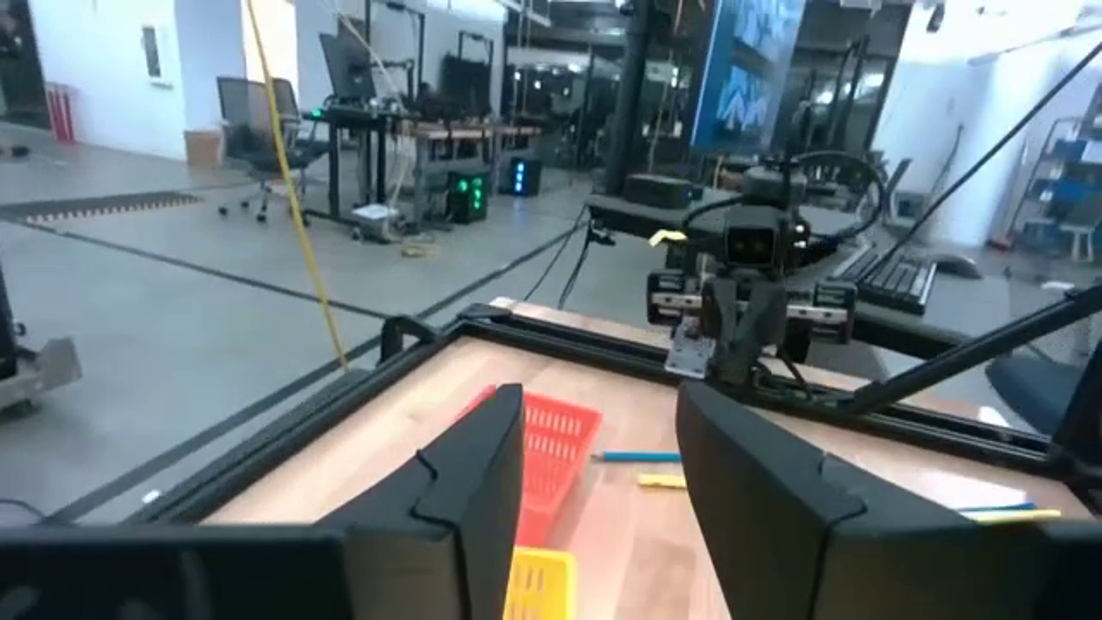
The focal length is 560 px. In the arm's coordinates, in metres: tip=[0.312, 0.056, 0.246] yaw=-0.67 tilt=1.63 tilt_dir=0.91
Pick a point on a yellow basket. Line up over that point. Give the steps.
Yellow basket: at (544, 569)
Going straight down, the gripper lands: below the picture
Offset right in the picture ≈ 0.009 m
Offset up in the picture ≈ 0.185 m
Picture right, in the arm's axes = (cos(yaw), sin(yaw)) = (cos(-0.67), sin(-0.67)) = (0.784, -0.621)
Picture up, in the arm's axes = (-sin(yaw), cos(yaw)) = (0.621, 0.784)
Move = offset right × picture right + offset up × picture up = 0.009 × (0.784, -0.621) + 0.185 × (0.621, 0.784) = (0.122, 0.139) m
Target = tip + move = (0.312, 0.056) + (0.122, 0.139) = (0.434, 0.195) m
Length of the move = √(0.122² + 0.139²) = 0.185 m
Already lined up (within 0.02 m)? 0.185 ≥ 0.02, so no
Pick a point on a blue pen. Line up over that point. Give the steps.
Blue pen: at (613, 457)
Going straight down, the gripper lands: below the picture
Offset right in the picture ≈ 0.076 m
Offset up in the picture ≈ 0.379 m
Picture right, in the arm's axes = (cos(yaw), sin(yaw)) = (cos(-0.67), sin(-0.67)) = (0.784, -0.621)
Picture up, in the arm's axes = (-sin(yaw), cos(yaw)) = (0.621, 0.784)
Move = offset right × picture right + offset up × picture up = 0.076 × (0.784, -0.621) + 0.379 × (0.621, 0.784) = (0.295, 0.250) m
Target = tip + move = (0.312, 0.056) + (0.295, 0.250) = (0.607, 0.306) m
Length of the move = √(0.295² + 0.250²) = 0.387 m
Already lined up (within 0.02 m)? 0.387 ≥ 0.02, so no
